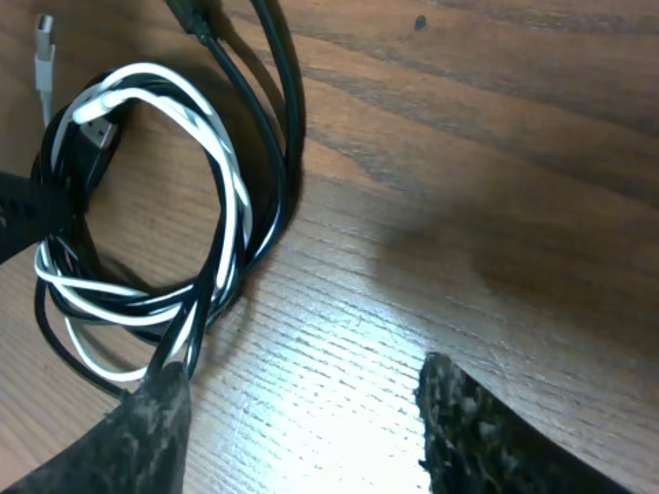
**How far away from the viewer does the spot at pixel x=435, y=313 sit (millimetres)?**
Approx. 131 millimetres.

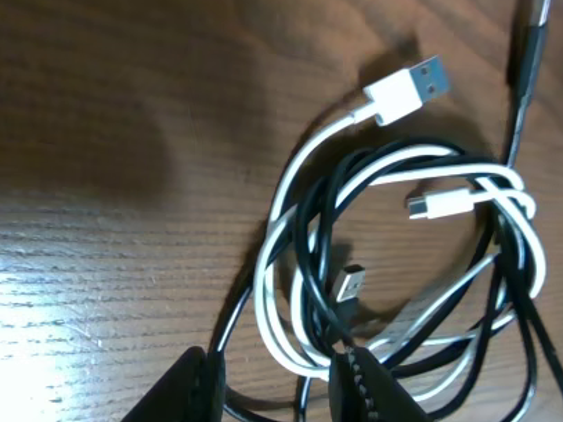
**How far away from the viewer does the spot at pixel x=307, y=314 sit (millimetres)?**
Approx. 151 millimetres.

